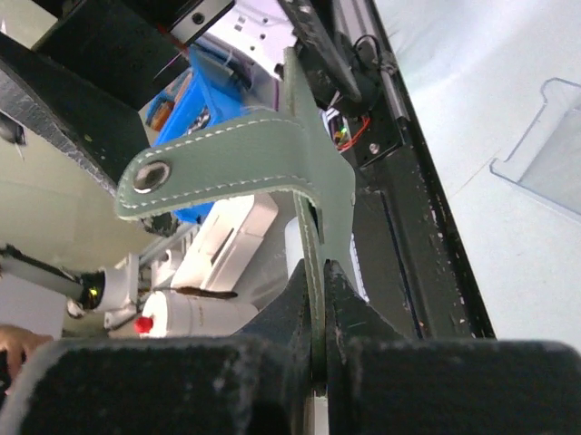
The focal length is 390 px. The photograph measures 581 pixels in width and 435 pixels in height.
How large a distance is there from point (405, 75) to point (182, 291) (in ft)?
1.459

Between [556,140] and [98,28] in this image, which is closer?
[98,28]

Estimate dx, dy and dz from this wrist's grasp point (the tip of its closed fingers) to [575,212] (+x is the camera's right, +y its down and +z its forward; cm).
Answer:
(24.7, -2.2, 18.3)

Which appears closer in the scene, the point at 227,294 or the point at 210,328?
the point at 210,328

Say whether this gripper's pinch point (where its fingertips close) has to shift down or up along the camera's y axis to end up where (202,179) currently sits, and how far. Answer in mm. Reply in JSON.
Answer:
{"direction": "up", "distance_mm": 26}

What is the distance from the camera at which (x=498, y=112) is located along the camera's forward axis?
409mm

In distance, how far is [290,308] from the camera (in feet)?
0.307

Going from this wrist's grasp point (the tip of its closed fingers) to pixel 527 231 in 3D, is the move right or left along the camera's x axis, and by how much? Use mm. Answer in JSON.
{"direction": "right", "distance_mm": 219}

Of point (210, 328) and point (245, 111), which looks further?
point (245, 111)

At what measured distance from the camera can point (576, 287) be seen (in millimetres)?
320

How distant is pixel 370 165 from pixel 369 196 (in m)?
0.044

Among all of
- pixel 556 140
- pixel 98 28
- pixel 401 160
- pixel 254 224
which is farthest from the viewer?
pixel 254 224

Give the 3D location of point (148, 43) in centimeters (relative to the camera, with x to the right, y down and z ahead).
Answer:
(-6.3, -7.8, 18.0)

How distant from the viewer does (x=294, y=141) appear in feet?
0.318

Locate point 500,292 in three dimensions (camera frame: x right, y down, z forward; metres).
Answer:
(0.208, 0.074, 0.369)

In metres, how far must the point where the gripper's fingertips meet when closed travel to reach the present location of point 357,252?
0.371

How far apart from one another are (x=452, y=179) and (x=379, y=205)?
0.101 meters

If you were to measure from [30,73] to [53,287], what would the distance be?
926 mm

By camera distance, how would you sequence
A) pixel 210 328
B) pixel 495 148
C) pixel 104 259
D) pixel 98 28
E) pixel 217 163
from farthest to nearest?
pixel 104 259 > pixel 210 328 > pixel 495 148 > pixel 98 28 > pixel 217 163

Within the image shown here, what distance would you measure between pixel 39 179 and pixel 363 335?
69.53 inches

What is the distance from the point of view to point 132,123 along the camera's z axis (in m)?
0.191

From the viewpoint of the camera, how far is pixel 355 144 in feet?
1.808

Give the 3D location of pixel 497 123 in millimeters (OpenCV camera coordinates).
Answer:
(226, -102, 406)

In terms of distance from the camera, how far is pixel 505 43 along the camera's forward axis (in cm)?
42.0

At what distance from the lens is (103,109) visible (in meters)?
0.180

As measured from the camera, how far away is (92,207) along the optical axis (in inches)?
68.42

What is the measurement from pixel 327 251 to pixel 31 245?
209.2 centimetres
